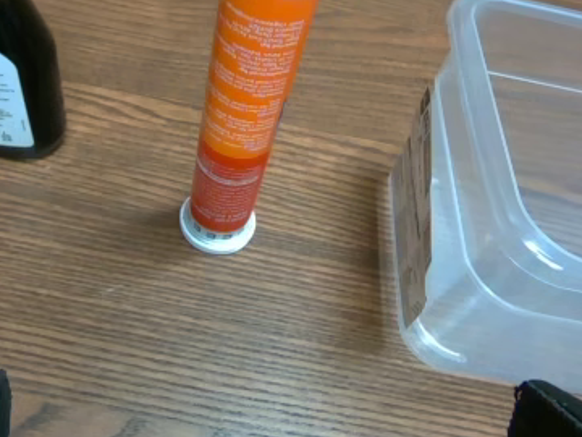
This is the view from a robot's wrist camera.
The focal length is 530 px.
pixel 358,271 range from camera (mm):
246
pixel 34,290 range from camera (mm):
204
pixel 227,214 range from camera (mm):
213
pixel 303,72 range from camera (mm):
319
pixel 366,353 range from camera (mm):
224
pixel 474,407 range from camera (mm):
222
